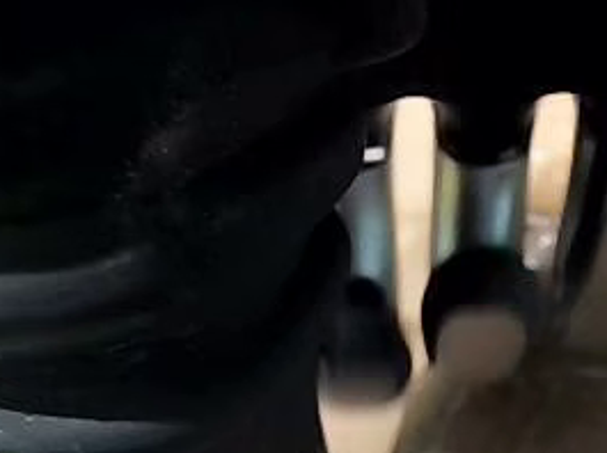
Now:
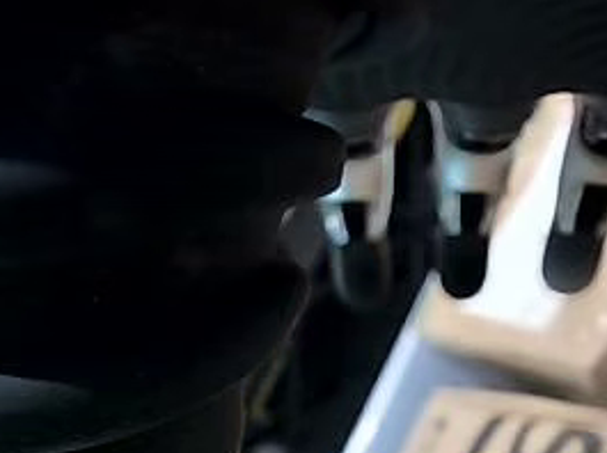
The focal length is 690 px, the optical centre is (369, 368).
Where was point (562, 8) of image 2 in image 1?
on the gripper
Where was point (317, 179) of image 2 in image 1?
on the gripper
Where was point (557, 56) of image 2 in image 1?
on the gripper
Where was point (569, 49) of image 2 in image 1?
on the gripper
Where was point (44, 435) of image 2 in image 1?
on the gripper
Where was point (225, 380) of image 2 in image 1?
on the gripper
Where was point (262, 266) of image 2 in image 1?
on the gripper
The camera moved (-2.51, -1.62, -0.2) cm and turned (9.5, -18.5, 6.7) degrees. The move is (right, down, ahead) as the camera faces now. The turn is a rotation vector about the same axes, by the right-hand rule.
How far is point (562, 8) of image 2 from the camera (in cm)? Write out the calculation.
Match in image 1: it moves with the camera, so can't triangulate
Estimated depth ≈ 7.3 cm
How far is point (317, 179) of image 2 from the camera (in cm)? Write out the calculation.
Match in image 1: it moves with the camera, so can't triangulate
Estimated depth ≈ 6.6 cm
